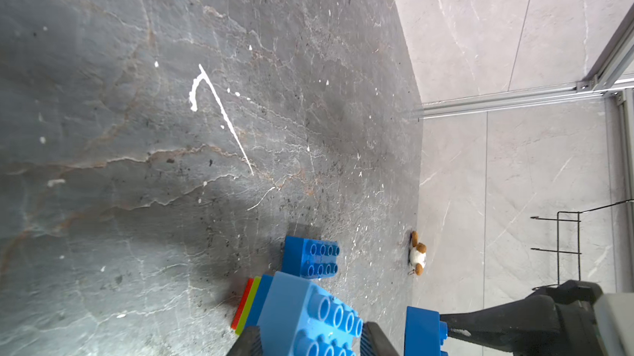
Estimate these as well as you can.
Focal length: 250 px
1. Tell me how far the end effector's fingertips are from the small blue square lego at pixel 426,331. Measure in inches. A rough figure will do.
4
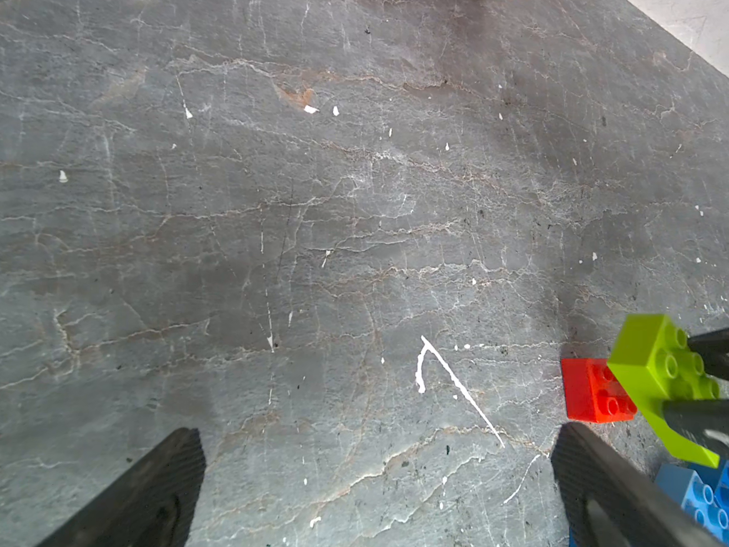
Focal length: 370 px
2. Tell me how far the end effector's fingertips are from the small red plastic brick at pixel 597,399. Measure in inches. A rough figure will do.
7
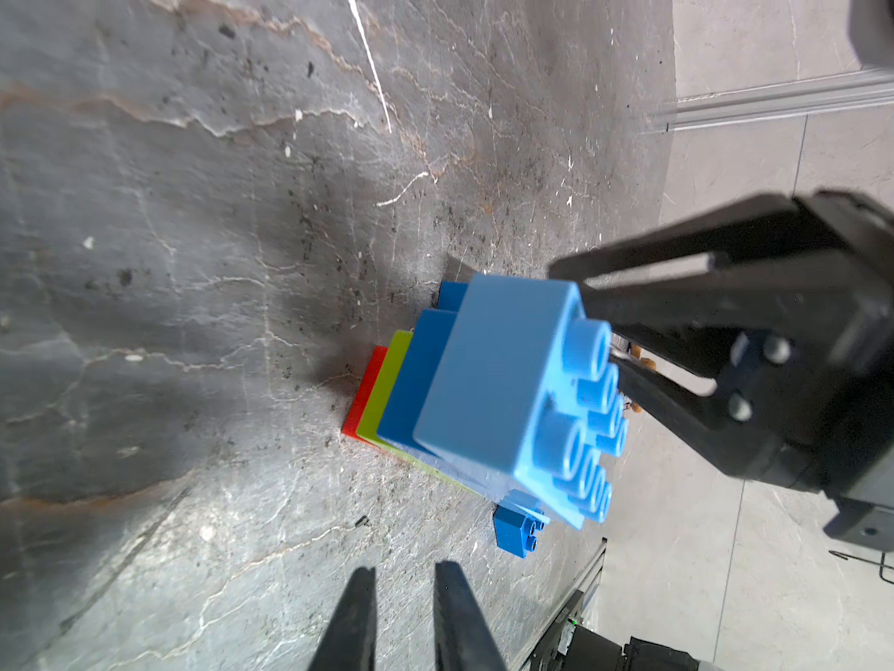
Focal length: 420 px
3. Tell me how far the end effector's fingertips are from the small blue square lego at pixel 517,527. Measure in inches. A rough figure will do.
7
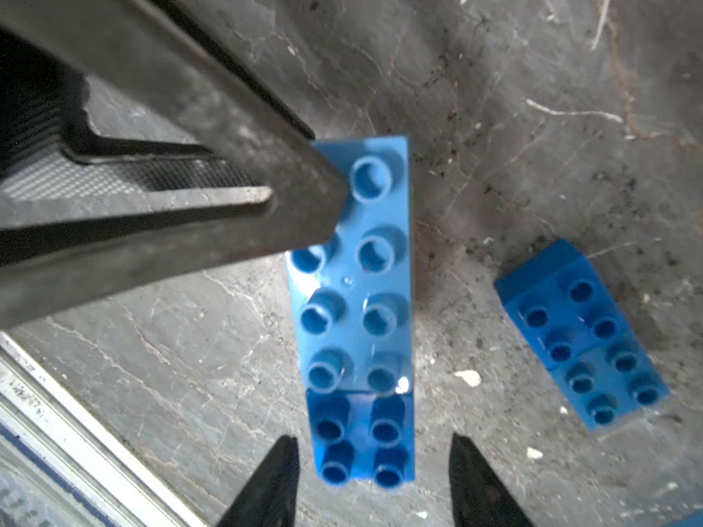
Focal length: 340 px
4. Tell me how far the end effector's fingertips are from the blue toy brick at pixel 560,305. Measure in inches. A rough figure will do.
3
